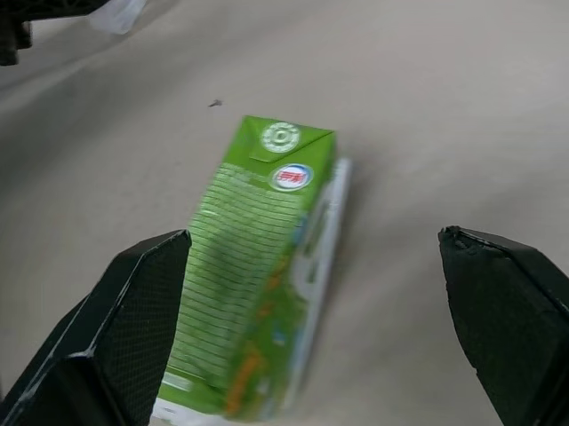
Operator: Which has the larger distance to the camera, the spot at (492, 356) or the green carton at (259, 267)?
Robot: The green carton at (259, 267).
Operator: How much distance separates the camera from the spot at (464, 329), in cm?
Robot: 8.4 centimeters.
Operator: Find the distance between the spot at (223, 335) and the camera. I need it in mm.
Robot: 103 millimeters.
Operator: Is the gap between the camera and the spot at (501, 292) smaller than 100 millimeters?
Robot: Yep.
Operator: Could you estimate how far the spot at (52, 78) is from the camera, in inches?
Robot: 11.1 inches.
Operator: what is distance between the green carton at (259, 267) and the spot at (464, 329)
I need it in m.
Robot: 0.060 meters.
